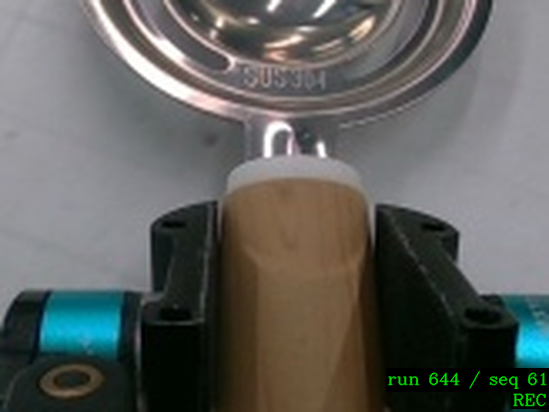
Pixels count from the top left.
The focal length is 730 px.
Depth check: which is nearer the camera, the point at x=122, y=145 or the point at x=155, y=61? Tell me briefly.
The point at x=155, y=61 is nearer the lens.
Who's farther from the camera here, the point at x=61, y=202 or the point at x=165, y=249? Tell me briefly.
The point at x=61, y=202.
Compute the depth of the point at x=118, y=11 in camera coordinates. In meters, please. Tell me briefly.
It's 0.109 m away.
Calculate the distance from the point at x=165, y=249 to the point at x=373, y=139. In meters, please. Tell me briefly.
Somewhere around 0.050 m.
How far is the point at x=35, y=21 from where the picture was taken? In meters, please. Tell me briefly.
Roughly 0.134 m.
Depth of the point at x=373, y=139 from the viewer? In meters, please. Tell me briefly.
Around 0.125 m.
